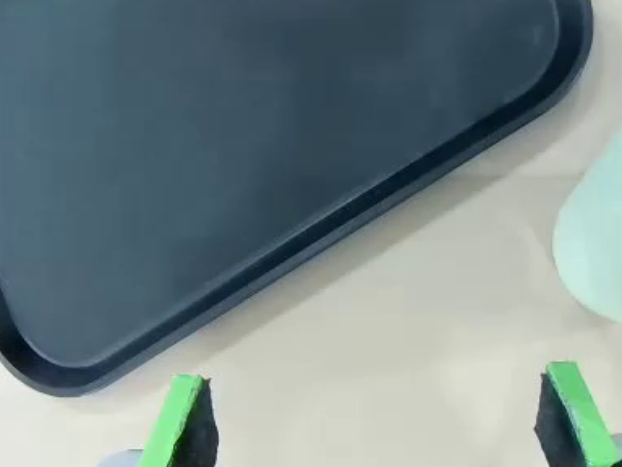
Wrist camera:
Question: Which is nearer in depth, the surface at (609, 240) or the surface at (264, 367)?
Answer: the surface at (609, 240)

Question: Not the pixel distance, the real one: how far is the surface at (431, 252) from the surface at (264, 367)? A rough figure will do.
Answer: ~0.09 meters

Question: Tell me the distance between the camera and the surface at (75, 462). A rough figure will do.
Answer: ~0.27 meters

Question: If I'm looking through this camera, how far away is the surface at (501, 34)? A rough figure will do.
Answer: ~0.25 meters

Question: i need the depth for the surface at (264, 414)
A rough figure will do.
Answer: ~0.26 meters

